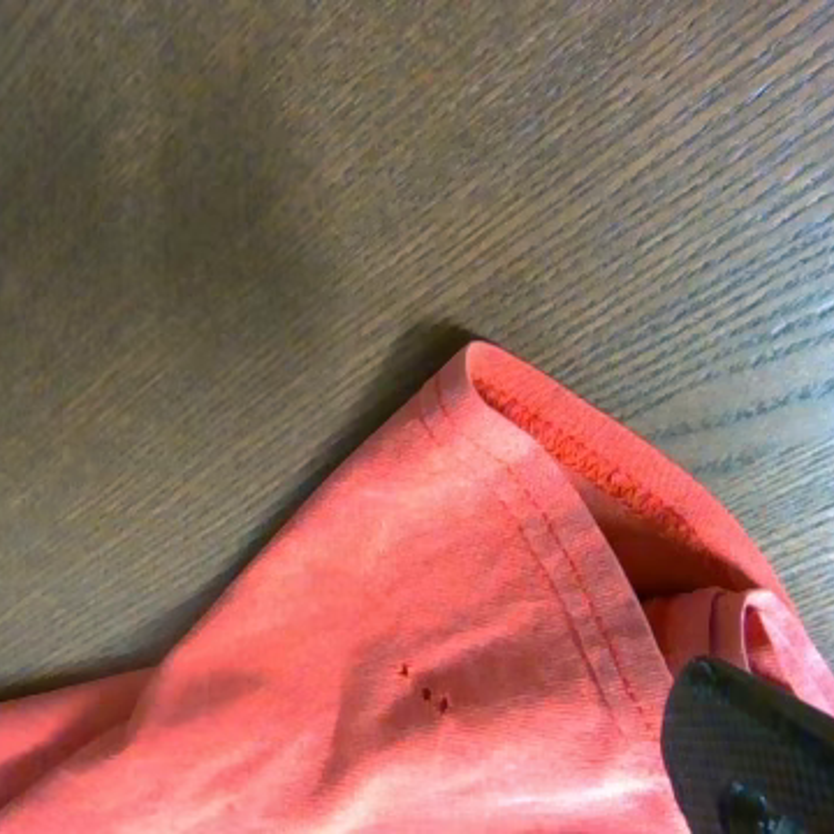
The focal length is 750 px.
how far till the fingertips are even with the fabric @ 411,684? 0.07 meters
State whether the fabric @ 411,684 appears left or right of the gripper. right
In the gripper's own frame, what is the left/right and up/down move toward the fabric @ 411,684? 0.02 meters right, 0.07 meters down
